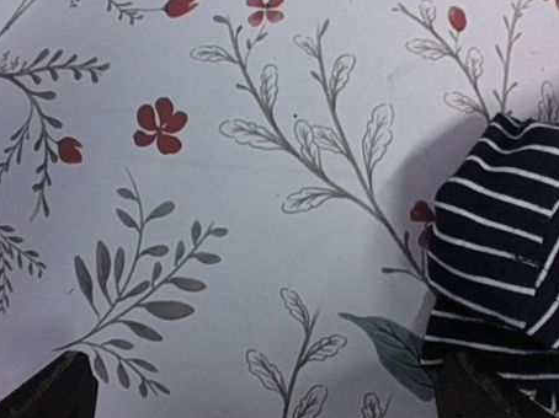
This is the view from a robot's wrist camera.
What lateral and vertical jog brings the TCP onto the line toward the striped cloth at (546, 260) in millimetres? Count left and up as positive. [-59, +38]
